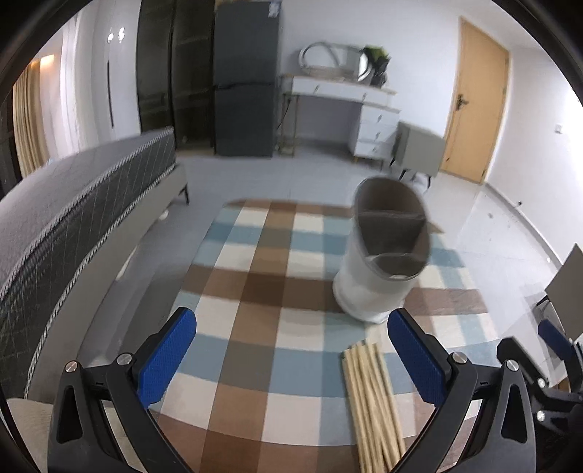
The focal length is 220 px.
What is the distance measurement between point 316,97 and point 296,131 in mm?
421

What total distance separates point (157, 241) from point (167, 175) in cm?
31.1

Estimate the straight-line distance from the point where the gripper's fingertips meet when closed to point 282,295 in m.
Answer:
0.21

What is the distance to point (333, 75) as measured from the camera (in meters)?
1.61

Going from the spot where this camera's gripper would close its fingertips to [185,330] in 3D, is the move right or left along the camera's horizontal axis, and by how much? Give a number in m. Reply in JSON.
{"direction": "left", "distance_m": 0.051}

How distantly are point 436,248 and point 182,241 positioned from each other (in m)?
0.96

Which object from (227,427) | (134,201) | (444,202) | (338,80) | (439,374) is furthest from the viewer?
(444,202)

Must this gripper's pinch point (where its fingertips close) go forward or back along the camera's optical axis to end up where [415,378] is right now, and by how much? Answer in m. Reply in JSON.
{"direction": "back", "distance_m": 0.059}

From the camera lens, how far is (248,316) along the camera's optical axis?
306mm

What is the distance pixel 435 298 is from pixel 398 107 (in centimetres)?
225.8

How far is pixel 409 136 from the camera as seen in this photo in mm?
1427

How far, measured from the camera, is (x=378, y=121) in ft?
5.08

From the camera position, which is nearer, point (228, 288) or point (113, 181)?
point (228, 288)

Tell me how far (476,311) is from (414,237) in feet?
0.80

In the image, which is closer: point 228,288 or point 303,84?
point 228,288

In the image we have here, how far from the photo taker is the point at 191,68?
4.118ft

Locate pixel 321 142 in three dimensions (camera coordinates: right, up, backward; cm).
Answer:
(31.5, 110.9, -215.0)

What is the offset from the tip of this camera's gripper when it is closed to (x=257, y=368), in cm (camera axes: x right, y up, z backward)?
(-4.1, -11.5, -11.8)

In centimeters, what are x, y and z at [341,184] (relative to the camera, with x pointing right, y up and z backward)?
(35.2, 44.6, -149.6)

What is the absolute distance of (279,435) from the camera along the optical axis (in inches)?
7.30

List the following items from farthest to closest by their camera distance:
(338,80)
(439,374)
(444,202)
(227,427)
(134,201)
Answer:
(444,202) → (338,80) → (134,201) → (227,427) → (439,374)

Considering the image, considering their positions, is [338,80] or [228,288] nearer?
[228,288]

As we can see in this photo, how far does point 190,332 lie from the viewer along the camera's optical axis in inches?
3.94

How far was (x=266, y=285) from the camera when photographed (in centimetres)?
35.1

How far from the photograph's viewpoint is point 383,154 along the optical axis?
1.74 meters

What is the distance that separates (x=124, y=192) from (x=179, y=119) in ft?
4.54

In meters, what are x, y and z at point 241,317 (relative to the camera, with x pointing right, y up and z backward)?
(-0.071, -0.099, -0.303)
